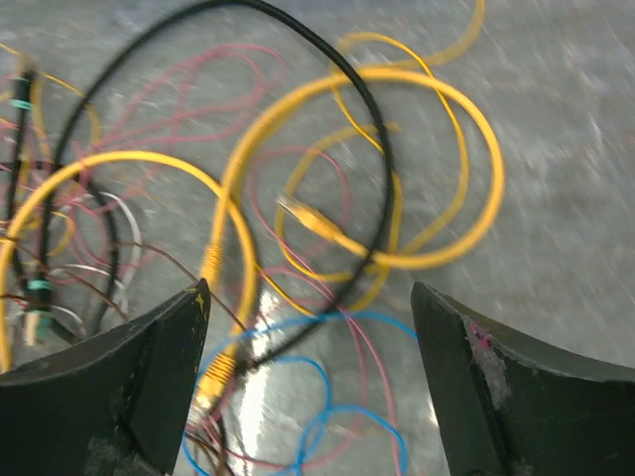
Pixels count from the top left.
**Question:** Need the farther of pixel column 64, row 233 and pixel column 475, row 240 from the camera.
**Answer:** pixel column 64, row 233

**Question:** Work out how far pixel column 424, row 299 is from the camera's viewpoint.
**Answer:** 0.135 m

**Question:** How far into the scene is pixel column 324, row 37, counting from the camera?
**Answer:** 0.270 m

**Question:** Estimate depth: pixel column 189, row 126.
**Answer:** 0.279 m

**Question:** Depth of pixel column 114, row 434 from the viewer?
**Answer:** 0.079 m

